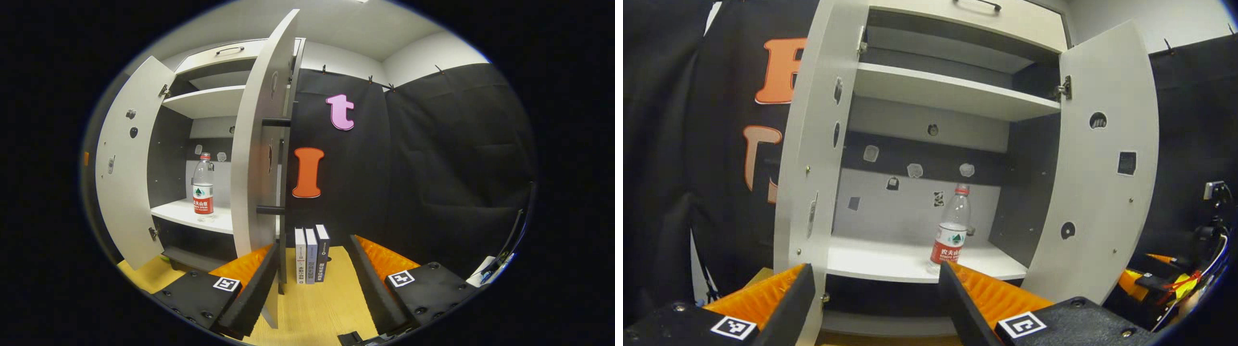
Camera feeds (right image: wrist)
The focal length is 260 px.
So which is further, point 863,221 or the cabinet at pixel 954,91?

point 863,221

Check if point 758,45 is closer to camera than point 835,62.

nope

What's the depth of point 738,126 in this frame?

approximately 68.6 cm

Tell me how far into the scene point 746,263 sits, measured from the camera.

approximately 72.3 cm

The cabinet at pixel 954,91 and point 758,45: distance?

approximately 77.8 cm

Tell me how far into the scene point 1022,283 sits, measured from the camera.

approximately 55.1 cm

